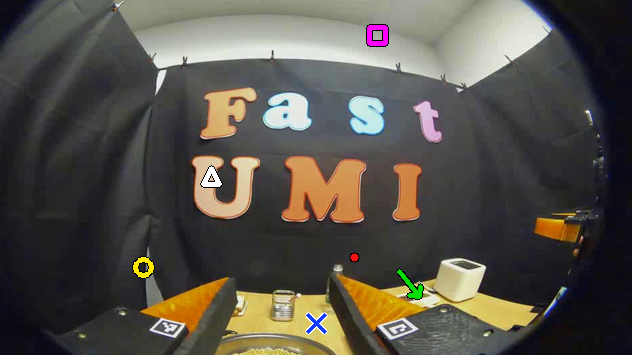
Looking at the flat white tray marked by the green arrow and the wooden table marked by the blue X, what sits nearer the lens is the wooden table.
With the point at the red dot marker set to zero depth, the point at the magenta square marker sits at 77.0 cm.
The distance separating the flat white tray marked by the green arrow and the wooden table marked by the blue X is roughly 42.4 cm.
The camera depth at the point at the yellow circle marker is 62.6 cm.
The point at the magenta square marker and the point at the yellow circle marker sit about 276.9 cm from each other.
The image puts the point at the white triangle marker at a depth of 88.8 cm.
